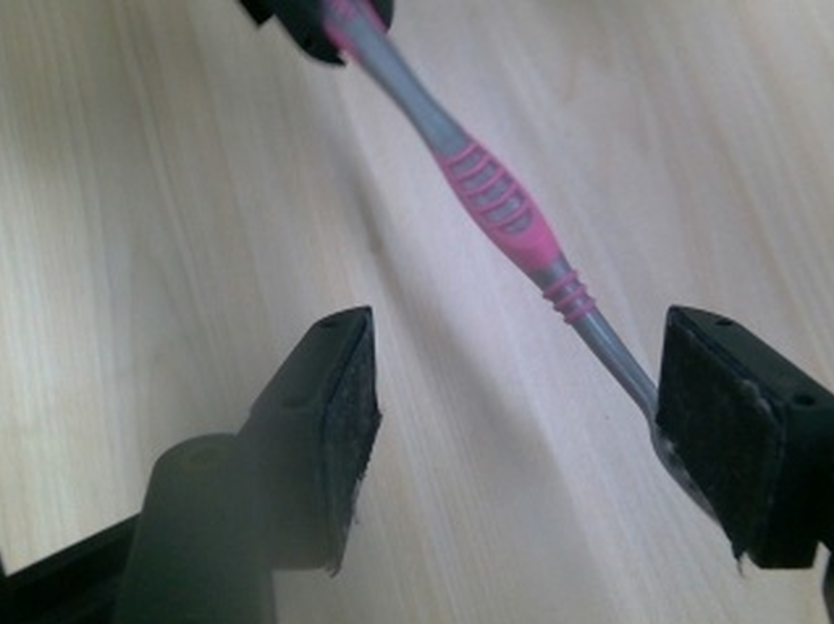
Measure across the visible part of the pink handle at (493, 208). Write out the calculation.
Physical size ≈ 1.1 cm
Opposite edges: (478, 221), (521, 187)
Size in the image = √((521 - 478)² + (221 - 187)²) = 55 px
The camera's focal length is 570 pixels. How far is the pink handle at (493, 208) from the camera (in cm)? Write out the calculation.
Distance = focal length × physical size / size in the image = 570 × 1.1 / 55 = 11.4 cm
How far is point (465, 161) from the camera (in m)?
0.12
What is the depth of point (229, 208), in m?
0.20
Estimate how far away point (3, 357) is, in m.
0.19
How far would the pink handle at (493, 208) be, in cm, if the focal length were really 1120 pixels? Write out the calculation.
Distance = focal length × physical size / size in the image = 1120 × 1.1 / 55 = 22.4 cm
